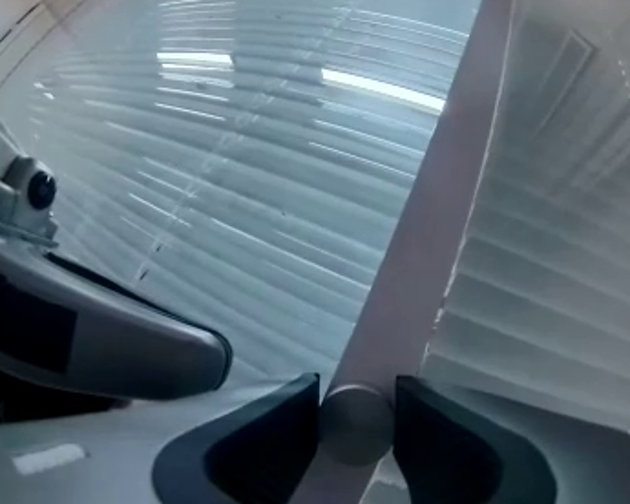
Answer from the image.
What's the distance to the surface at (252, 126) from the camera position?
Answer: 21.9 centimeters.
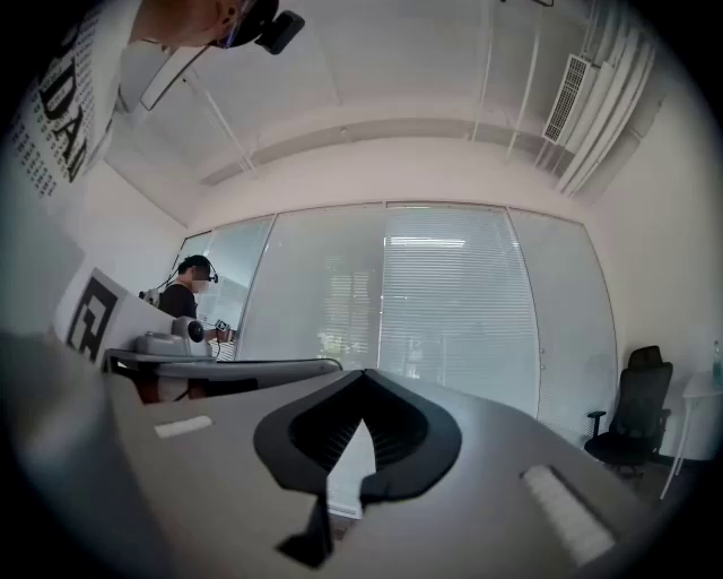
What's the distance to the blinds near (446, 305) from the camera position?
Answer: 101.9 centimeters.
